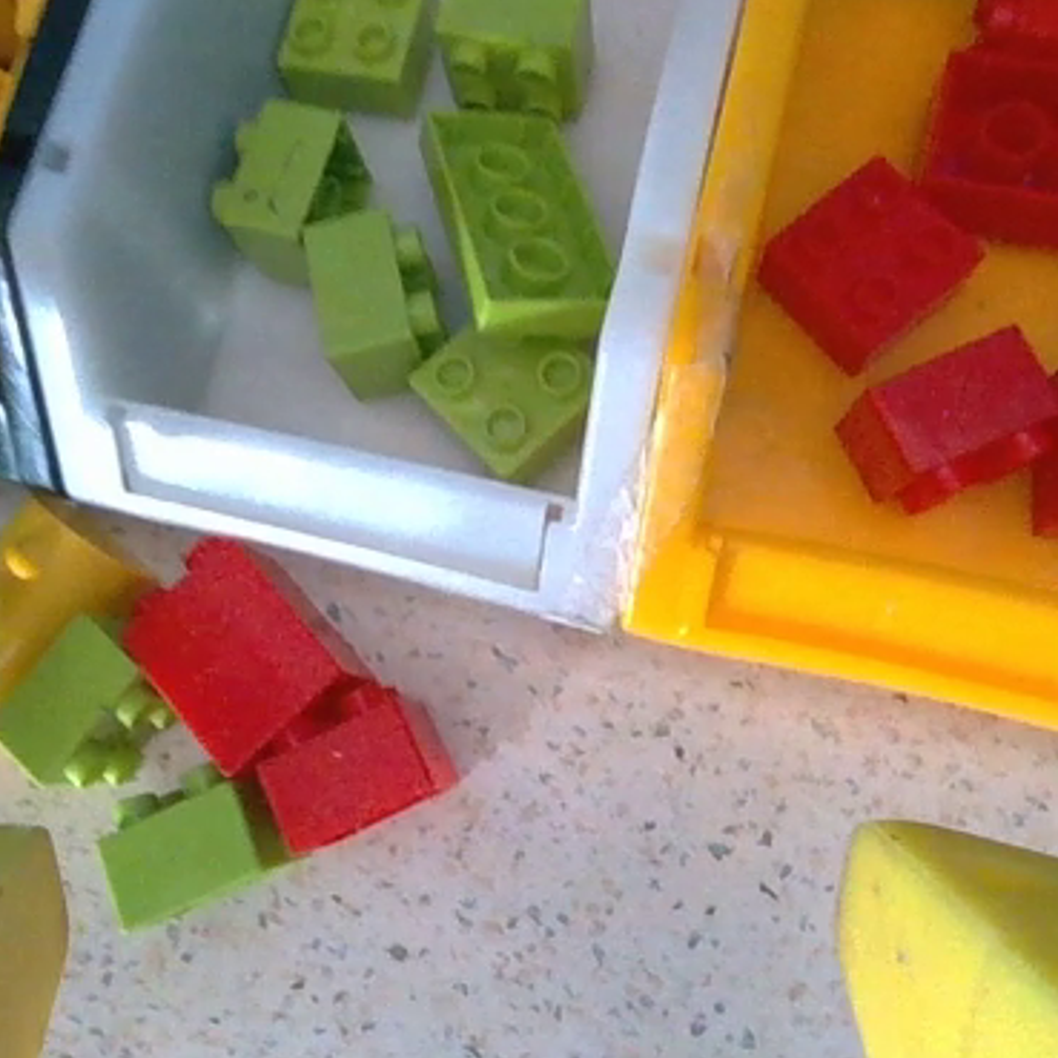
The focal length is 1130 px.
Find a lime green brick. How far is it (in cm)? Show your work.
Location: (302, 170)
Opposite edges: (238, 249), (339, 116)
Size in the image = sqrt((339 - 238)^2 + (249 - 116)^2) = 167 px
Physical size ≈ 3.7 cm
Depth = focal length * physical size / size in the image = 1130 * 3.7 / 167 = 25.0 cm
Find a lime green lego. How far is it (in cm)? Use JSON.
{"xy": [520, 219], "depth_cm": 25.0}
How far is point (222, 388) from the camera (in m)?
0.274
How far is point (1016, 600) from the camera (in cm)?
19.0
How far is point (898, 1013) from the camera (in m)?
0.084
